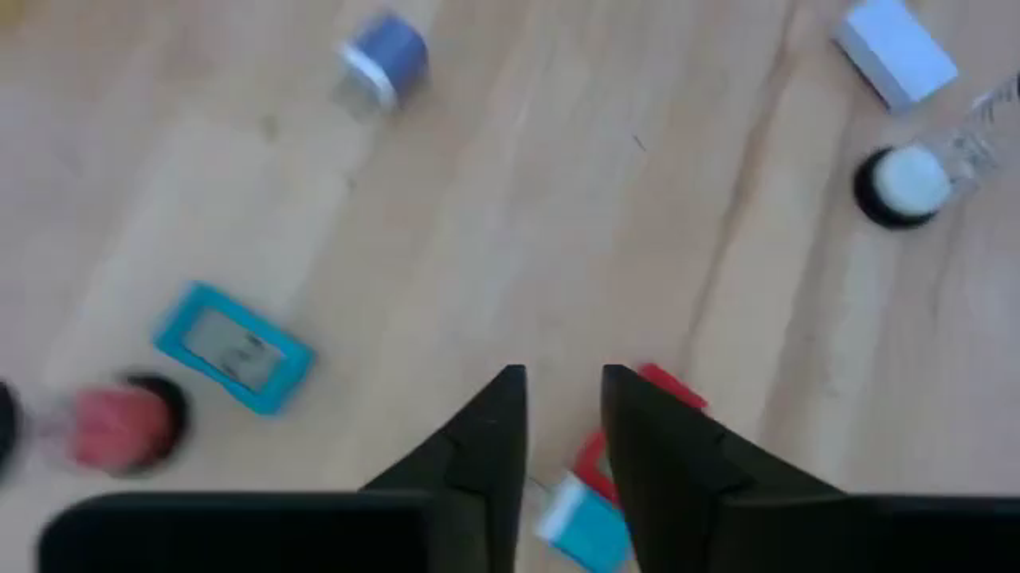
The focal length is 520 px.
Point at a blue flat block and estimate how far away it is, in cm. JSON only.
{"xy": [231, 346], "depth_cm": 23.1}
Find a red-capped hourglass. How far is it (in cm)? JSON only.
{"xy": [118, 428], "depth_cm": 20.6}
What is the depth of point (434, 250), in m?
0.258
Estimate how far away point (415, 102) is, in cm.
27.4
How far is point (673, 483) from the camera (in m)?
0.070
